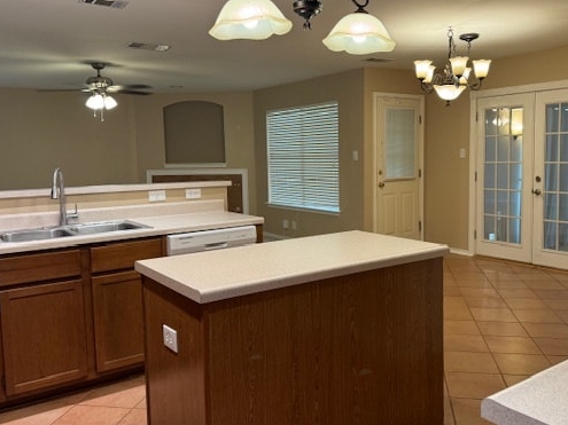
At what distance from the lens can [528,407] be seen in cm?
89

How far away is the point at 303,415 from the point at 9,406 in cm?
181

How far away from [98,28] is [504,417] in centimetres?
418

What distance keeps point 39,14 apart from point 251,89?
458cm

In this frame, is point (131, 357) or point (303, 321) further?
point (131, 357)

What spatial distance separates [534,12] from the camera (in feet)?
12.1

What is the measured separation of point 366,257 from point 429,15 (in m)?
2.58

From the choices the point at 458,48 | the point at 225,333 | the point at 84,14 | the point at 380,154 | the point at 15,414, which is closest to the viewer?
the point at 225,333

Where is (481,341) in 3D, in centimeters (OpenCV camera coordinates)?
(140, 92, 346)

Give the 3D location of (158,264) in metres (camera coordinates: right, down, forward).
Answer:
(-0.49, 0.20, 1.96)

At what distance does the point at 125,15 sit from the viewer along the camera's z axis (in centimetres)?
372

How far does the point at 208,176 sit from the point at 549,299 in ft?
18.6

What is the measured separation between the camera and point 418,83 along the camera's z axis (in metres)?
6.28

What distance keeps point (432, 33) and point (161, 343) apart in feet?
12.0

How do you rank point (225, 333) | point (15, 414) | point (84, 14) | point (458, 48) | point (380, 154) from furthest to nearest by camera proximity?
point (380, 154)
point (458, 48)
point (84, 14)
point (15, 414)
point (225, 333)

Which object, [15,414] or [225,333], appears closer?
[225,333]

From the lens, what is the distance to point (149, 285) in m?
1.95

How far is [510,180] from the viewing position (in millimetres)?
5617

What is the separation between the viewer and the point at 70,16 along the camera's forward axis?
3736mm

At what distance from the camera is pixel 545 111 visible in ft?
17.0

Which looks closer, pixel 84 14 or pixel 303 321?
pixel 303 321

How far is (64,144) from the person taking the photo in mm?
8018

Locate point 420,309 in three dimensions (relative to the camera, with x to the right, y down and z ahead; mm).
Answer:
(596, 425, 2139)
